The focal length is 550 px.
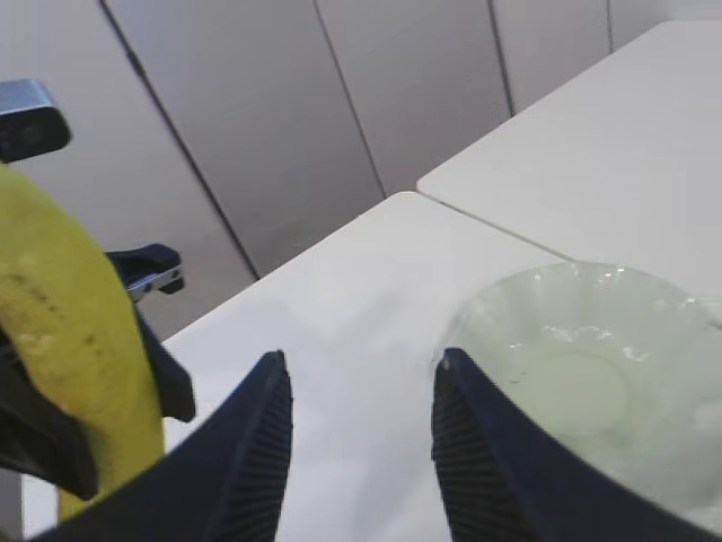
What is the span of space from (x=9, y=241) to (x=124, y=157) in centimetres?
108.1

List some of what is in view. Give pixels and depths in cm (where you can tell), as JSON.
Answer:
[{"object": "plate", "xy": [587, 374], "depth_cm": 48.6}, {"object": "banana", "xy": [79, 351]}]

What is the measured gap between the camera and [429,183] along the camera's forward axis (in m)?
0.868

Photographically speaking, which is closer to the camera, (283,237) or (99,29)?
(99,29)

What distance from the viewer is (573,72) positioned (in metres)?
1.324

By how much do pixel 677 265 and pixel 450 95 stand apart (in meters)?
1.022

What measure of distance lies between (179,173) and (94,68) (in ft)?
0.834

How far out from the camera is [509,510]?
6.7 cm

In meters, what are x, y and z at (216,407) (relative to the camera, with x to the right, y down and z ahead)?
(-0.166, 0.178, 0.628)

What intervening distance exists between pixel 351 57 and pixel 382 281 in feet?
2.688

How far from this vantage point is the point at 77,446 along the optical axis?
0.662 ft

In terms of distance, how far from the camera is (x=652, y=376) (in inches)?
17.90

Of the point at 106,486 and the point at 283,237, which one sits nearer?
the point at 106,486

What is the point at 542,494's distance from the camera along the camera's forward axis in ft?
0.223

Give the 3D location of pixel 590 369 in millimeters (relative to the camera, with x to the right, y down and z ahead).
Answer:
(199, 105, 489)

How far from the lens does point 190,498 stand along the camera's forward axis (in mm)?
68

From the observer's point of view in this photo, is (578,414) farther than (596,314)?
No

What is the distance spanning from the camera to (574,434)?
1.469 feet
